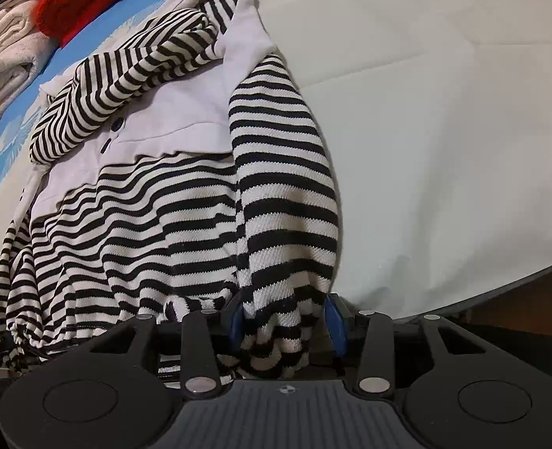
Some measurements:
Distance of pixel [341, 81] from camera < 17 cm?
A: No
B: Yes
A
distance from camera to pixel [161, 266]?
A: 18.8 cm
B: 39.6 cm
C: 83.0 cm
A
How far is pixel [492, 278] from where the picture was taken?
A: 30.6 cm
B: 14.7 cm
B
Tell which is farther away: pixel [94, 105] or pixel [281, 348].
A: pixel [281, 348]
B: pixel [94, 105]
B
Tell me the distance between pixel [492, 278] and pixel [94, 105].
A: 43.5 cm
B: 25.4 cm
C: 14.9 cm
A
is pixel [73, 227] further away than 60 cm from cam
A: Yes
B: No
B
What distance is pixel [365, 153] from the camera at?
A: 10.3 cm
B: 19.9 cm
B
